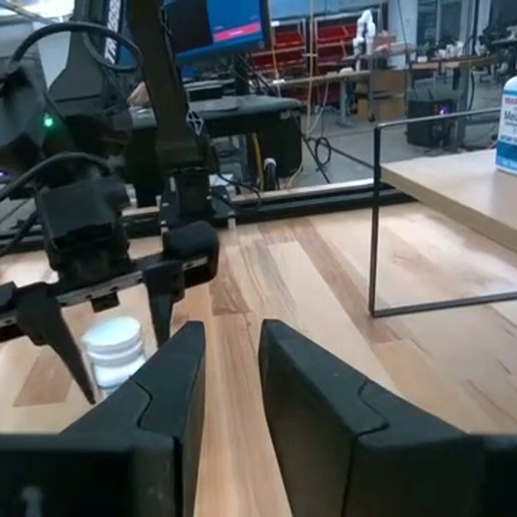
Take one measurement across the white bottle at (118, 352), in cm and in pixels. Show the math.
Physical size ≈ 3.7 cm
Edge pixels: (91, 362), (142, 344)
Apparent size = √((142 - 91)² + (362 - 344)²) = 54 px
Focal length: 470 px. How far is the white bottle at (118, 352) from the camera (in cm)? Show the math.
Depth = focal length × physical size / apparent size = 470 × 3.7 / 54 = 32.2 cm
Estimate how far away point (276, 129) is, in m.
1.335
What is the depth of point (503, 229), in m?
0.245
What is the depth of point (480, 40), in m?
3.490
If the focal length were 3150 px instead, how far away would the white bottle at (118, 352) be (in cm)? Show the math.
Depth = focal length × physical size / apparent size = 3150 × 3.7 / 54 = 215.8 cm
